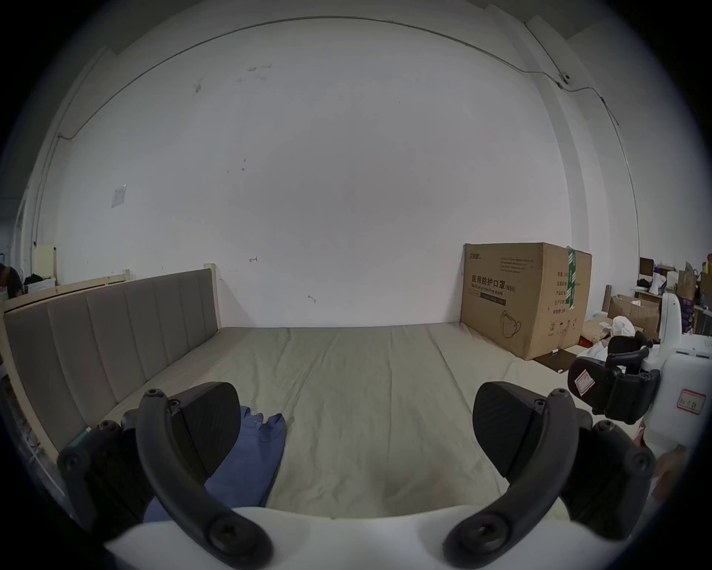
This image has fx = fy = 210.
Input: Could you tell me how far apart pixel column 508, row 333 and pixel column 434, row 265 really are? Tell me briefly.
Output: Best guess: 572mm.
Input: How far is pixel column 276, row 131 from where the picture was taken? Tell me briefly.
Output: Approximately 972mm.
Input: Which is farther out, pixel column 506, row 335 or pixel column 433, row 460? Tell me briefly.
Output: I'd go with pixel column 506, row 335.
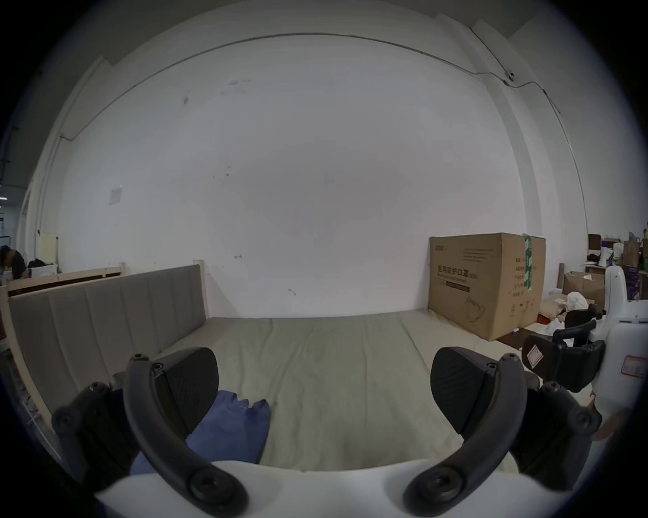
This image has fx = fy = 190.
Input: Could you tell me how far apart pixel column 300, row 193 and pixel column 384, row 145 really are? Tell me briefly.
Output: Best guess: 668mm.
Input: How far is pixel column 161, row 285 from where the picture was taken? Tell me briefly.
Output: Approximately 660mm.
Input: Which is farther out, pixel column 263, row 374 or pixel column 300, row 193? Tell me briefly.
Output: I'd go with pixel column 300, row 193.
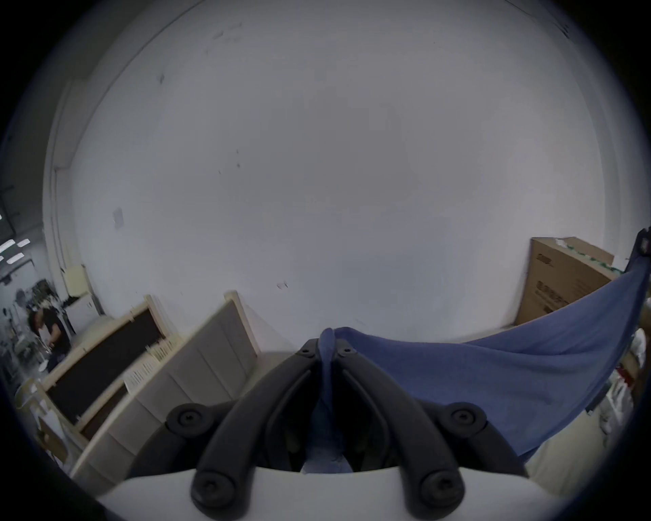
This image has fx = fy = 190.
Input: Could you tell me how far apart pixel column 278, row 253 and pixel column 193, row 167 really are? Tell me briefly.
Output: Best guess: 608mm.
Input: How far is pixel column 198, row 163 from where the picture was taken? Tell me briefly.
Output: Approximately 700mm.
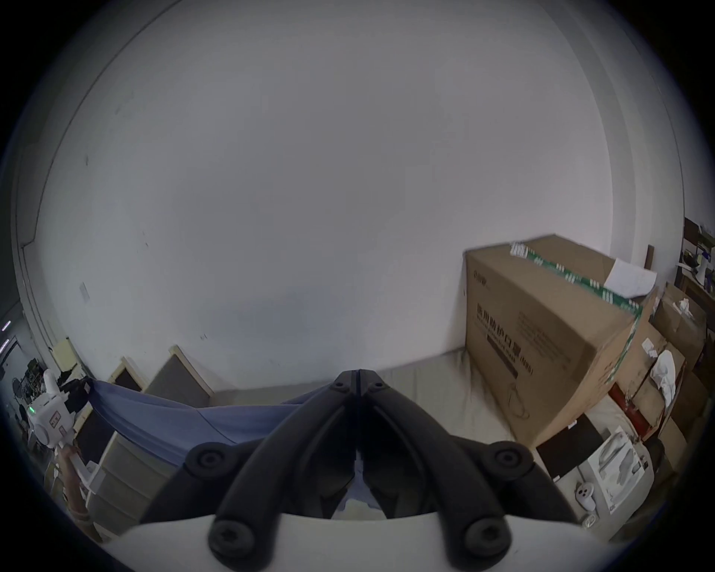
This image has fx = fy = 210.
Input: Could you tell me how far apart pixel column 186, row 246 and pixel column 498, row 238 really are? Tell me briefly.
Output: Best guess: 1287mm.
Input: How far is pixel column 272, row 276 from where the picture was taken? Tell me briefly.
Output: Approximately 758mm.
